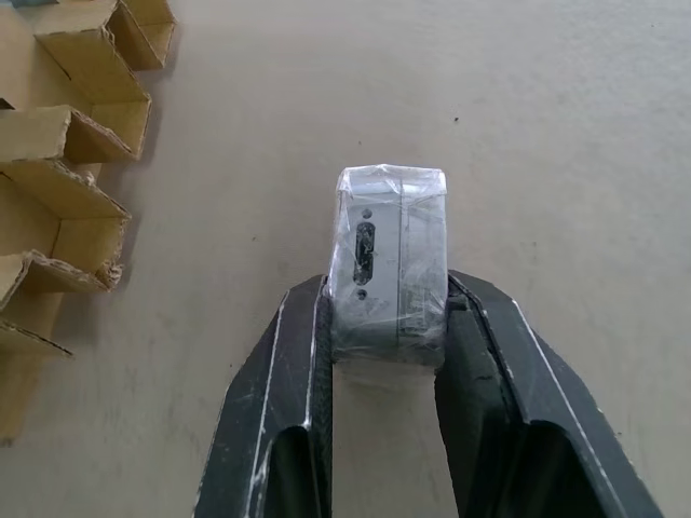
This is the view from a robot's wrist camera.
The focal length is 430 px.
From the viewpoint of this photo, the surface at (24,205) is 0.121 meters away.
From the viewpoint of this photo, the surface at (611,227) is 0.116 meters away.
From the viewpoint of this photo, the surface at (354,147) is 0.137 meters away.
